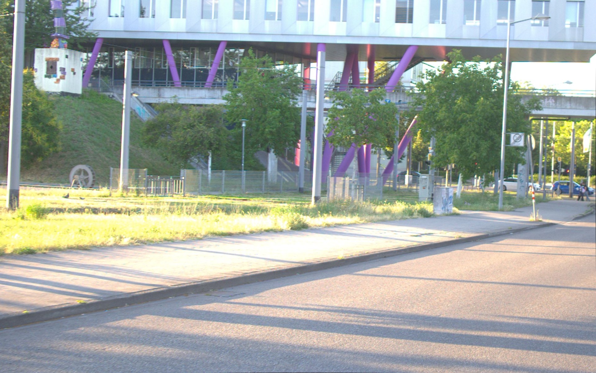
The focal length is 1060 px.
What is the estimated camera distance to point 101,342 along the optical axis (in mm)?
9332

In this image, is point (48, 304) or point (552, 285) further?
point (552, 285)

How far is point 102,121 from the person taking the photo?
229ft

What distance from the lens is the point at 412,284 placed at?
15.2 metres

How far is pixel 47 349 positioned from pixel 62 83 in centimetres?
6732

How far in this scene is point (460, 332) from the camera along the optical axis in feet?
34.7

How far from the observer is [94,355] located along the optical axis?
8709 millimetres

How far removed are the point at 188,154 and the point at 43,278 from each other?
48964mm

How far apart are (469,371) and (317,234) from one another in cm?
1498

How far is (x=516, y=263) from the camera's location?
1940 cm

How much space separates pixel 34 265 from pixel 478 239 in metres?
14.9

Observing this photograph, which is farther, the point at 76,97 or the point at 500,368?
the point at 76,97

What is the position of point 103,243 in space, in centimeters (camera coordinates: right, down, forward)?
(-323, 101, 1783)

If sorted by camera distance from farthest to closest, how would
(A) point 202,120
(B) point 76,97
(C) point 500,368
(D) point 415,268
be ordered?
(B) point 76,97 → (A) point 202,120 → (D) point 415,268 → (C) point 500,368

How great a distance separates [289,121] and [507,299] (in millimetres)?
51617

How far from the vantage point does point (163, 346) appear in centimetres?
924

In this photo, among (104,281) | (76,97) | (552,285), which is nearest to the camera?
(104,281)

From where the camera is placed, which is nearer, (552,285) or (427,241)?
(552,285)

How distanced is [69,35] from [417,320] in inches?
2630

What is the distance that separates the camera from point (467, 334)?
10307 mm

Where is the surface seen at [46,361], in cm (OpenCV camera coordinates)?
(-195, 139, 834)

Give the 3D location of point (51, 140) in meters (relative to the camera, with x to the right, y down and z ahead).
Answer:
(-13.81, -2.39, 59.97)

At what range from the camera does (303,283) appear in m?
14.8
